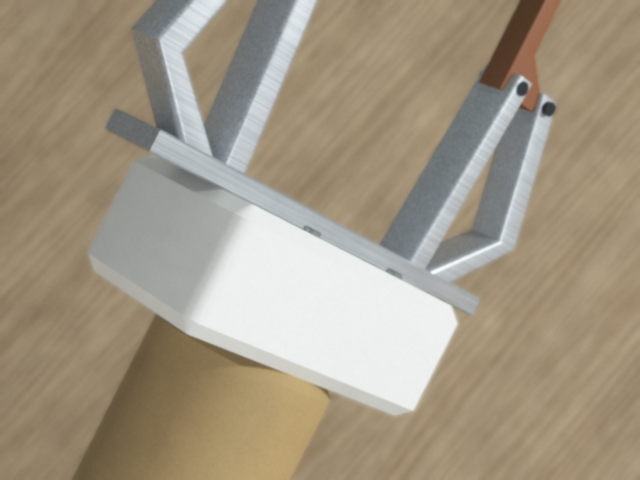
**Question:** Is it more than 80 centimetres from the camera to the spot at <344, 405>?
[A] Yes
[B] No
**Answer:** A

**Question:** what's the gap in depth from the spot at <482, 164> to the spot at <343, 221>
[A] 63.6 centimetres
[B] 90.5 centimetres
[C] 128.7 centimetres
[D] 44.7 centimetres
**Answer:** B

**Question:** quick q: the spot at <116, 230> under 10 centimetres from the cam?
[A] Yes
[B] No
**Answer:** B

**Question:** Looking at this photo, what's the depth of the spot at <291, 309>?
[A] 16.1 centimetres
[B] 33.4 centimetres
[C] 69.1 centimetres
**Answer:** B

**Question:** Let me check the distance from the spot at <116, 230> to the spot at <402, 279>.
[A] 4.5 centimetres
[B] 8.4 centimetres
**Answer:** B

